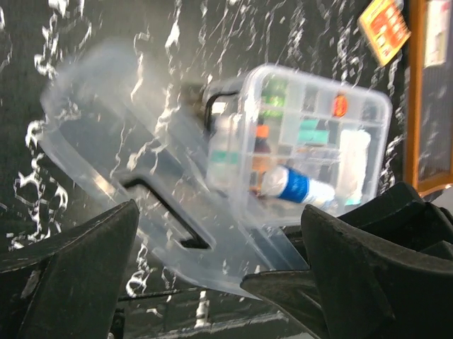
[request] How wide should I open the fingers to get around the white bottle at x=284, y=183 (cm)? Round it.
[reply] 3 cm
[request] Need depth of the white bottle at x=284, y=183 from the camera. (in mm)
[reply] 282 mm
